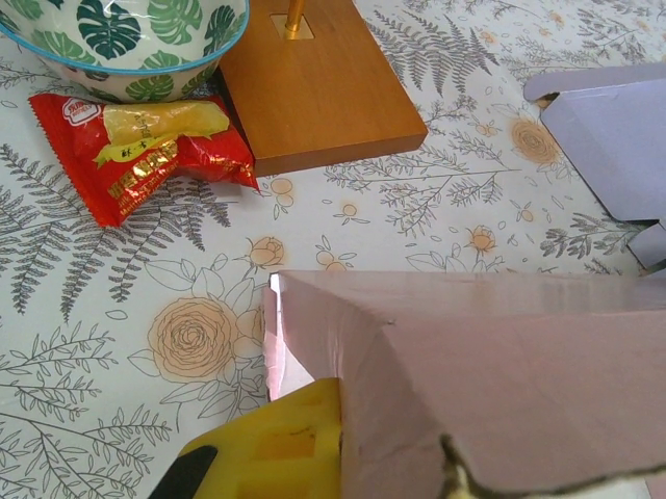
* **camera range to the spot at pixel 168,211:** 0.214 m
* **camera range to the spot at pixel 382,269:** 0.234 m
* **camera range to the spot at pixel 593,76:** 0.378 m
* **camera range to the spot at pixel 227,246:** 0.215 m
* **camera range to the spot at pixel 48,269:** 0.186 m
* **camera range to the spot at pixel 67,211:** 0.200 m
